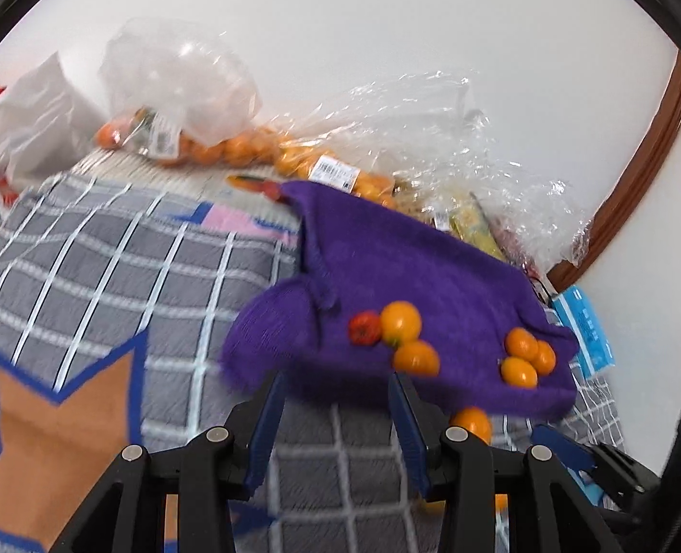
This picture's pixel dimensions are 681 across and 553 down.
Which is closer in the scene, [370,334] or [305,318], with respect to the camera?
[305,318]

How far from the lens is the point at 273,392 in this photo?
0.312ft

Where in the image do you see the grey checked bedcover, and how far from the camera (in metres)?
(102,282), 0.154 metres

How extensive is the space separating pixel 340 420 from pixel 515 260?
39.3cm

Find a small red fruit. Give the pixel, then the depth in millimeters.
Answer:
[364, 328], 198 millimeters

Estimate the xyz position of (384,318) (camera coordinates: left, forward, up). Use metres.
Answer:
(-0.032, 0.210, -0.030)

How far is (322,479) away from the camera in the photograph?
0.130 meters

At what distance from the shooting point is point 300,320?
0.159m

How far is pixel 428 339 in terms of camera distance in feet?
0.799

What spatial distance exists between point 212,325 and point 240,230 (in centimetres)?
10.8

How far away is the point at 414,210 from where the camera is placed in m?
0.374

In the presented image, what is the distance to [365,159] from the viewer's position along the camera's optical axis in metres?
0.365

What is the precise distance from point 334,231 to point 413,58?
29.6 centimetres

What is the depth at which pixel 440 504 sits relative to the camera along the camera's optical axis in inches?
5.16

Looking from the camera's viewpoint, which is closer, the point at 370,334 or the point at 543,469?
the point at 543,469

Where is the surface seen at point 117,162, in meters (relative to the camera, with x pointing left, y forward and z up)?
(0.254, 0.250, 0.139)

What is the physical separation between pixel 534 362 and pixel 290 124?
0.418m

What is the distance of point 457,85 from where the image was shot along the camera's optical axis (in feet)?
0.939

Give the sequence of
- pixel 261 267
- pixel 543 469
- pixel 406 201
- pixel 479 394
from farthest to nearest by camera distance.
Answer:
pixel 406 201 → pixel 261 267 → pixel 479 394 → pixel 543 469
